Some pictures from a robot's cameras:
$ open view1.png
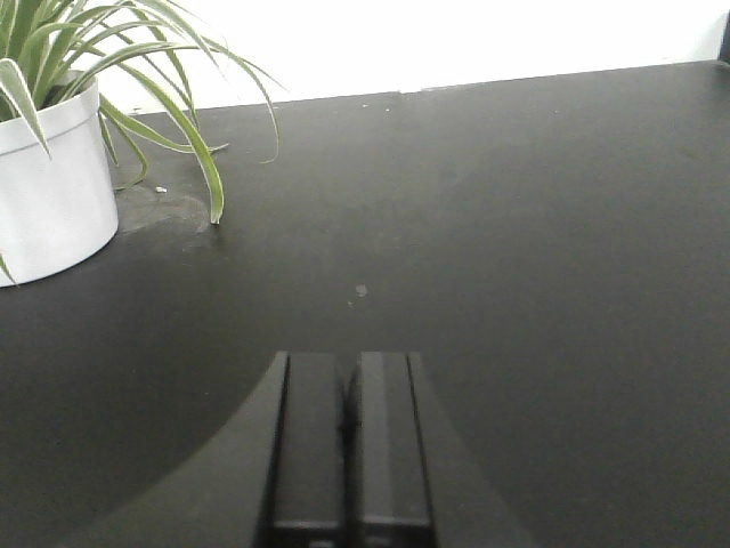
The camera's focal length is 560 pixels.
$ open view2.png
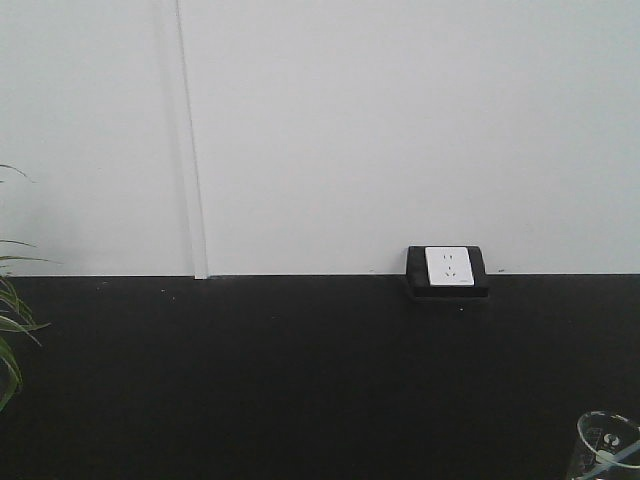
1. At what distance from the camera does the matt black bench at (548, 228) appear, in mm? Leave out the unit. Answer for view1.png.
452
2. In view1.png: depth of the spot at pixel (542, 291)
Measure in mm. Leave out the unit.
381
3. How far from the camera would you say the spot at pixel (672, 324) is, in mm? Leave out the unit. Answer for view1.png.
343
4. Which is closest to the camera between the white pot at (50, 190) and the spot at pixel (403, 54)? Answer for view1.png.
white pot at (50, 190)
